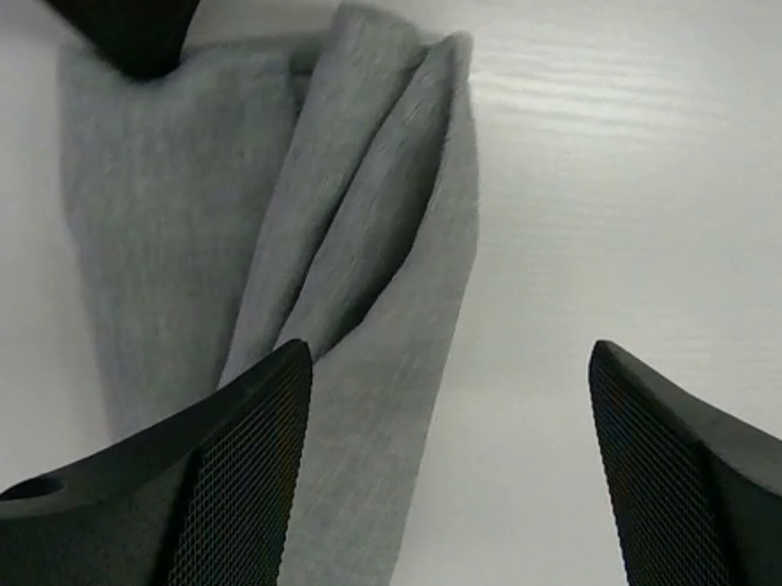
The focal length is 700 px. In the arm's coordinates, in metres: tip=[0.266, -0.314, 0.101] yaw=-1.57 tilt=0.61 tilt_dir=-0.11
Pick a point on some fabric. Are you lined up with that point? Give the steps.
Fabric: at (225, 233)
Going straight down, the gripper lands at: (434, 281)
Gap right in the picture ≈ -0.065 m
Gap up in the picture ≈ 0.012 m
Picture right, in the arm's axes = (cos(yaw), sin(yaw)) = (cos(-1.57), sin(-1.57)) = (0.001, -1.000)
Picture up, in the arm's axes = (-sin(yaw), cos(yaw)) = (1.000, 0.001)
Move = gap right · picture right + gap up · picture up = -0.065 · (0.001, -1.000) + 0.012 · (1.000, 0.001) = (0.012, 0.065) m
Goal = tip + move = (0.266, -0.314) + (0.012, 0.065) = (0.278, -0.249) m
Distance to move = √(0.012² + 0.065²) = 0.066 m
Lined up (within 0.02 m)? 0.066 ≥ 0.02, so no
